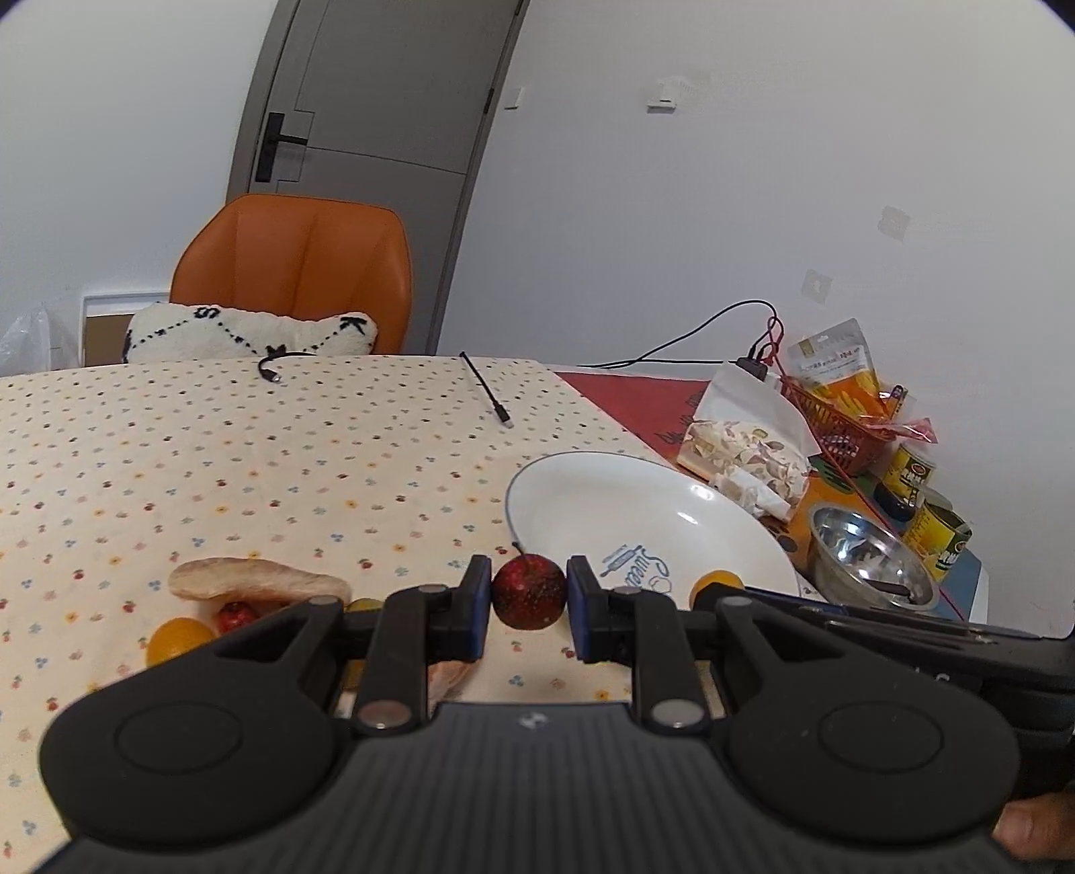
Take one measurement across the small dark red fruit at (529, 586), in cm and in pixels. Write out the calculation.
True size ~ 2.2 cm
Opposite edges: (526, 630), (532, 554)
Size in pixels = sqrt((532 - 526)**2 + (630 - 554)**2) = 76 px
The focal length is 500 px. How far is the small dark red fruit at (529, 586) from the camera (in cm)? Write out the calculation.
Distance from the camera = focal length * true size / size in pixels = 500 * 2.2 / 76 = 14.5 cm
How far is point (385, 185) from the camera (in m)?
1.524
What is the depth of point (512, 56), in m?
1.456
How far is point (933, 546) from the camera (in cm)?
38.7
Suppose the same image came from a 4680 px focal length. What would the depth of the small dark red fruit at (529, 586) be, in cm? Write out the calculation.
Distance from the camera = focal length * true size / size in pixels = 4680 * 2.2 / 76 = 135.5 cm
